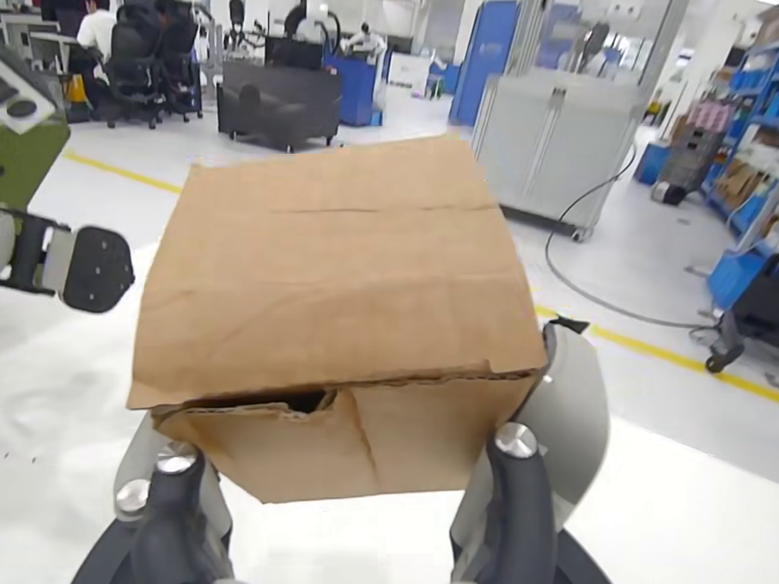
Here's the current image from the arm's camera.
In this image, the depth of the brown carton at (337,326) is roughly 83 millimeters.
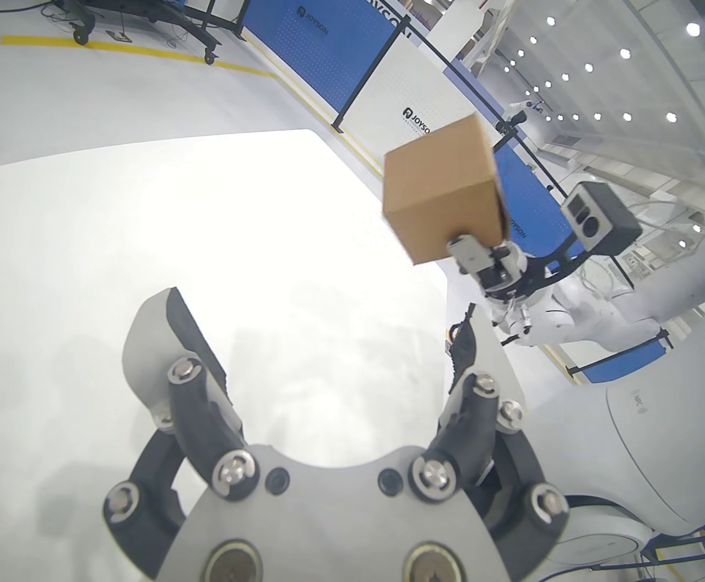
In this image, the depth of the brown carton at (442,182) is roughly 195 millimeters.
